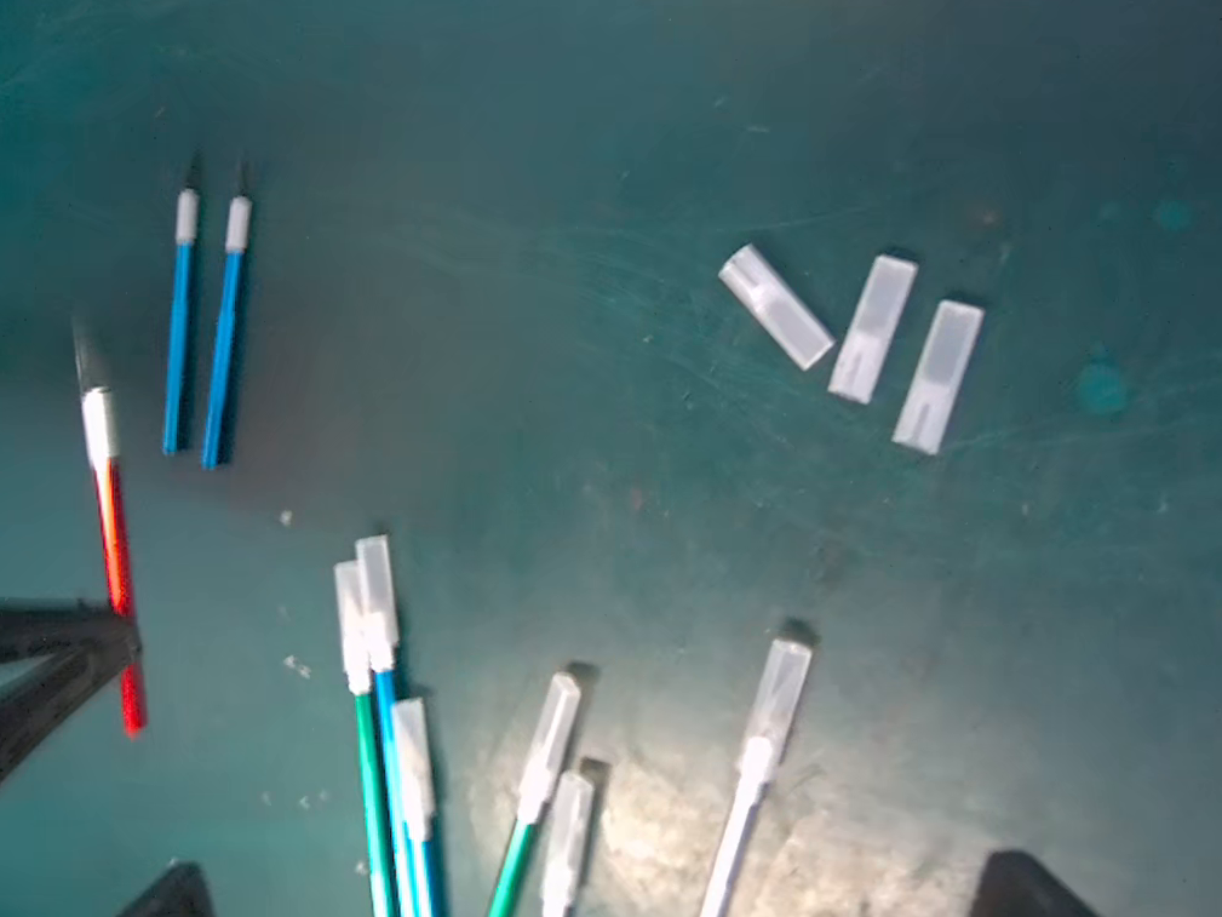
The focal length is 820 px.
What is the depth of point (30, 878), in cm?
44.6
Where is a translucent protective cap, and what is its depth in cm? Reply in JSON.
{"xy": [556, 720], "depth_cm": 29.1}
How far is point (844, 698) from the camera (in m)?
0.252
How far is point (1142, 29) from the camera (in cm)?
21.7
